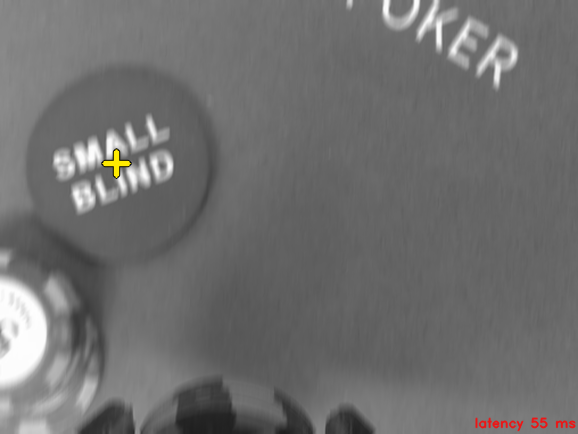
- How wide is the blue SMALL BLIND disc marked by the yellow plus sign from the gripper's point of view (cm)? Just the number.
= 4.7
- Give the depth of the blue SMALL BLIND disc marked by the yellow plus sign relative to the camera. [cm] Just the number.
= 11.4
